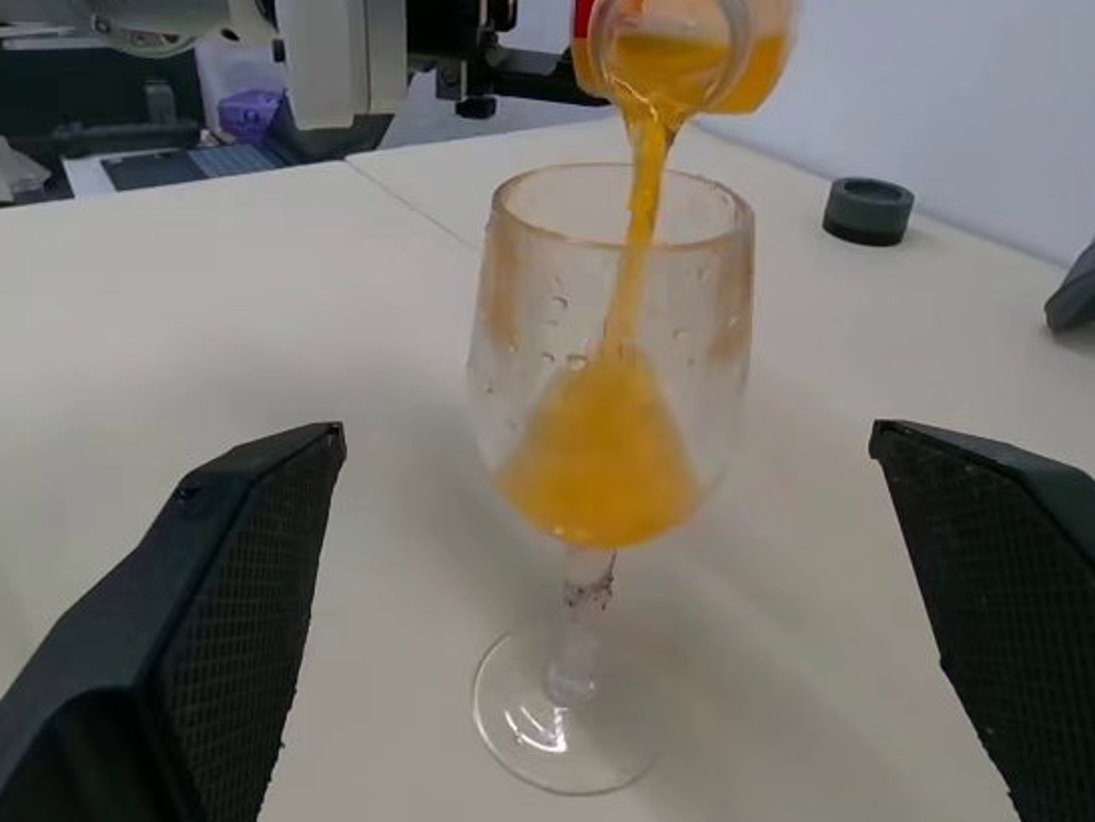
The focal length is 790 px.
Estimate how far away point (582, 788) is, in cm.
25.1
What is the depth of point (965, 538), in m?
0.083
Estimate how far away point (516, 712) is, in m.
0.272
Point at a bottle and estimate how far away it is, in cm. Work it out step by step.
Pixel: (684, 9)
Edges: (572, 28), (796, 14)
Apparent span = √((796 − 572)² + (28 − 14)²) = 224 px
Actual span ≈ 5.7 cm
Distance from the camera = focal length × actual span / apparent span = 790 × 5.7 / 224 = 20.1 cm
